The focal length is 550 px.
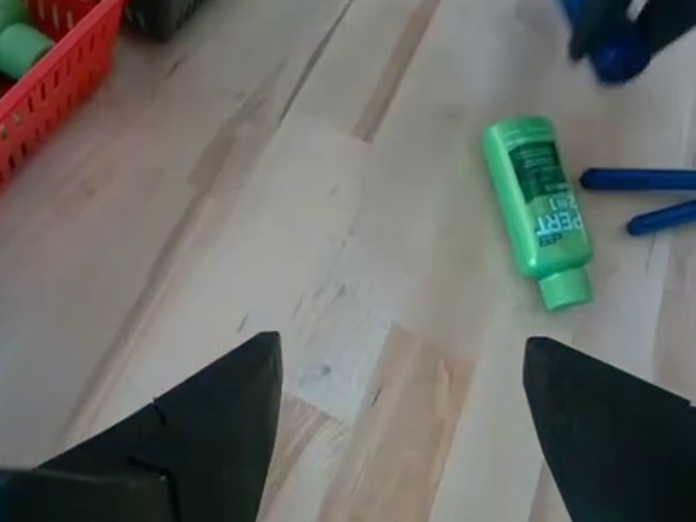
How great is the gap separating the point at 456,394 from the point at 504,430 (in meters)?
0.030

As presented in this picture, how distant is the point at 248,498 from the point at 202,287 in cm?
16.9

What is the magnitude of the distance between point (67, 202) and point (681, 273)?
33.7 centimetres

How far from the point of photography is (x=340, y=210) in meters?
0.283

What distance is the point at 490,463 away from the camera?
10.32 inches

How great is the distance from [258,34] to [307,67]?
0.105 ft

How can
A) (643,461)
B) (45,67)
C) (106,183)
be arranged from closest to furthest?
1. (643,461)
2. (45,67)
3. (106,183)

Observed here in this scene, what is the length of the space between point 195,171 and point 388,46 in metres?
0.148

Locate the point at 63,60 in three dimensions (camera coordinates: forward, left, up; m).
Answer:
(0.204, 0.105, 0.074)

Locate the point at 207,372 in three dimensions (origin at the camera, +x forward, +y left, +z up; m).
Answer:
(0.086, 0.022, -0.017)

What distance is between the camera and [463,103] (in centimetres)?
33.3

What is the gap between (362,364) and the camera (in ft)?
0.846

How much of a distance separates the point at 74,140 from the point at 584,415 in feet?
0.788

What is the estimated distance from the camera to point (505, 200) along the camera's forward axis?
27.8cm

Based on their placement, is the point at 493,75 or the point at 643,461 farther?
the point at 493,75

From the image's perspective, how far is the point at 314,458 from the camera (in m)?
0.236

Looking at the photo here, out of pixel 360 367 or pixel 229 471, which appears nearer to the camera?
pixel 229 471

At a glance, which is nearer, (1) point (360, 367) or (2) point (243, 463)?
(2) point (243, 463)

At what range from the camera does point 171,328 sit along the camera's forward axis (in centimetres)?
23.4

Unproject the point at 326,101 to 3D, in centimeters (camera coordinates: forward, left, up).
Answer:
(30.3, 1.2, 8.8)

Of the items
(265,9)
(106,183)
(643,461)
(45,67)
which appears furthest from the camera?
(265,9)

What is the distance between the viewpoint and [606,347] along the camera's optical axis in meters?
0.289

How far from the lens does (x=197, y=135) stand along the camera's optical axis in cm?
26.9
